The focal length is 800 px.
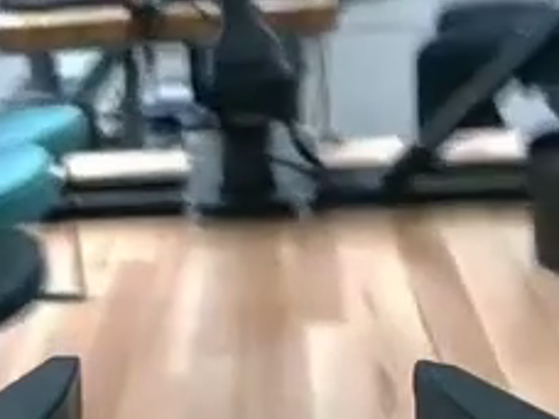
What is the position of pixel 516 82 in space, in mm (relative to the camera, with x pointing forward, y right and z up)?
(781, 218, 118)

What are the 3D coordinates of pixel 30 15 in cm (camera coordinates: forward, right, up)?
(187.2, -59.7, 46.2)

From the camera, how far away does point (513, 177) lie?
0.841 metres

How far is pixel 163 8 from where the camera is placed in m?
1.880

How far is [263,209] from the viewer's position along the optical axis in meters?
0.812

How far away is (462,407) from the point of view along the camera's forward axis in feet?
0.290

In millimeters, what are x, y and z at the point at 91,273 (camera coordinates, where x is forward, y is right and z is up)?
(730, -177, -60)

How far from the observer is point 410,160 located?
32.88 inches

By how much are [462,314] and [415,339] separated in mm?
54

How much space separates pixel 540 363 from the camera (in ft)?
1.937

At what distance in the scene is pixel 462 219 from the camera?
807 mm

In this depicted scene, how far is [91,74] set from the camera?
221.1 cm

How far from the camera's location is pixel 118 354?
1.997 feet
